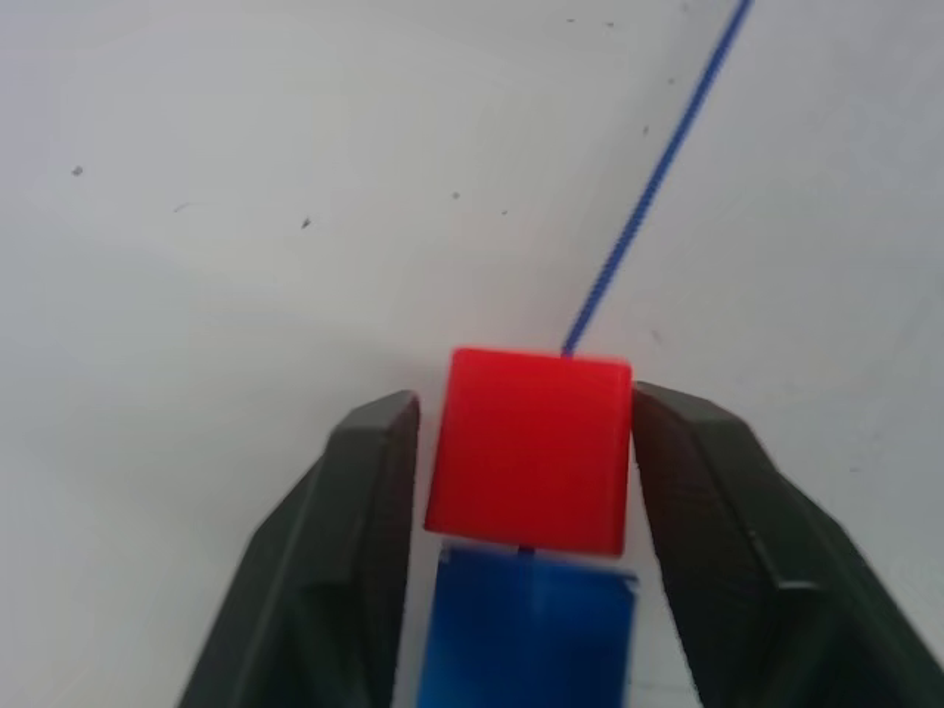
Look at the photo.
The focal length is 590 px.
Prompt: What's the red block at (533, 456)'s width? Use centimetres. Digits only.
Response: 2.8

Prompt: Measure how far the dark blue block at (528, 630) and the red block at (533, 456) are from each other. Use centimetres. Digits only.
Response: 2.7

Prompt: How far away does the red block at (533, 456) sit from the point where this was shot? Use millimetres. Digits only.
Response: 88

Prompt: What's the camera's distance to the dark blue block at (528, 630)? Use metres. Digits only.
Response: 0.088

